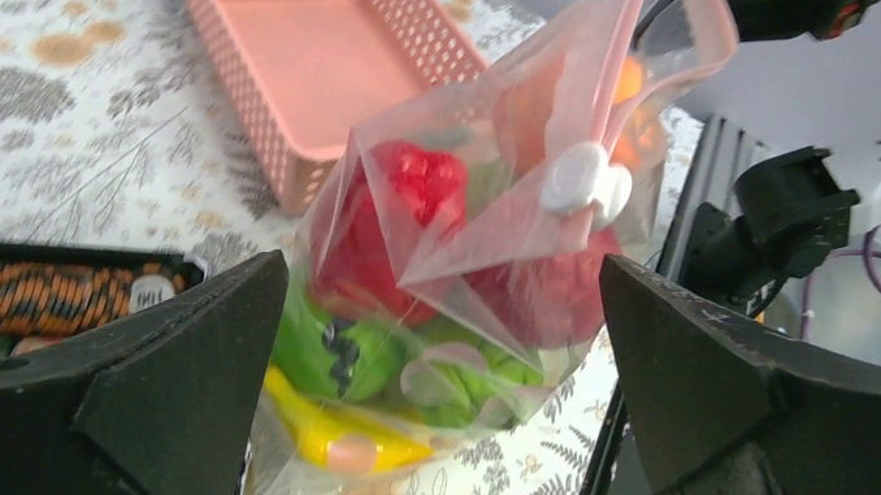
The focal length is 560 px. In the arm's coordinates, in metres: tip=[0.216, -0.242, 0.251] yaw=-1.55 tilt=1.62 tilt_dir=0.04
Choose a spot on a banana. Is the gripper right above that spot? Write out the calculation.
Banana: pixel (330, 431)
Spot straight below the gripper: (336, 448)
Gap right in the image: about -0.004 m
Gap up in the image: about 0.006 m
Image right, in the arm's axes = (cos(yaw), sin(yaw)) = (cos(-1.55), sin(-1.55)) = (0.021, -1.000)
Image up, in the arm's axes = (-sin(yaw), cos(yaw)) = (1.000, 0.021)
Move = gap right * image right + gap up * image up = -0.004 * (0.021, -1.000) + 0.006 * (1.000, 0.021) = (0.006, 0.004) m
Target = tip + move = (0.216, -0.242) + (0.006, 0.004) = (0.222, -0.238) m
Length of the move = sqrt(0.006^2 + 0.004^2) = 0.007 m
Lined up (within 0.02 m)? 0.007 < 0.02, so yes
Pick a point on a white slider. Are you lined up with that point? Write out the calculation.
White slider: pixel (586, 178)
Spot straight below the gripper: (336, 448)
Gap right in the image: about 0.024 m
Gap up in the image: about 0.005 m
Image right, in the arm's axes = (cos(yaw), sin(yaw)) = (cos(-1.55), sin(-1.55)) = (0.021, -1.000)
Image up, in the arm's axes = (-sin(yaw), cos(yaw)) = (1.000, 0.021)
Move = gap right * image right + gap up * image up = 0.024 * (0.021, -1.000) + 0.005 * (1.000, 0.021) = (0.006, -0.024) m
Target = tip + move = (0.216, -0.242) + (0.006, -0.024) = (0.222, -0.266) m
Length of the move = sqrt(0.006^2 + (-0.024)^2) = 0.025 m
Lined up (within 0.02 m)? 0.025 >= 0.02, so no
